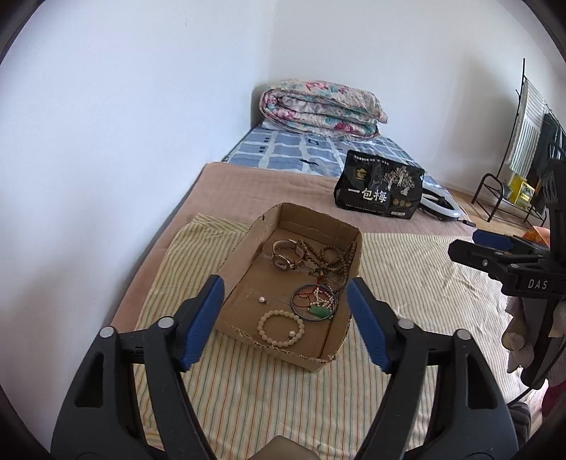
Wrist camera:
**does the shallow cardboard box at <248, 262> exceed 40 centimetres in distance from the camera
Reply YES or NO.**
NO

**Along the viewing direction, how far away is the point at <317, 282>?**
Somewhere near 34.5 centimetres.

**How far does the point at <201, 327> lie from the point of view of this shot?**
8.1 centimetres.

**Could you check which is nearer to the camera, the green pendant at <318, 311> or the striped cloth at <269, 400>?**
The striped cloth sits closer.

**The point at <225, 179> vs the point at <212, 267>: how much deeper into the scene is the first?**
Around 24.3 centimetres, I think.

